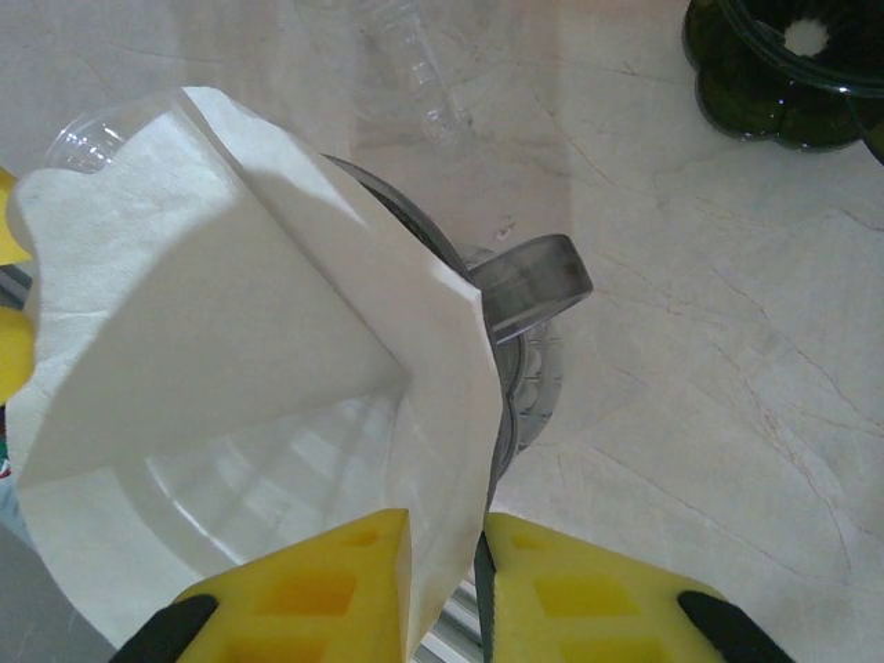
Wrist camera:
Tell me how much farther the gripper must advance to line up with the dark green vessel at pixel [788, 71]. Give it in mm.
111

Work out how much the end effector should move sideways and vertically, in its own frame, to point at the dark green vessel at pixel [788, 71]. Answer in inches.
4.1 right / 2.8 up

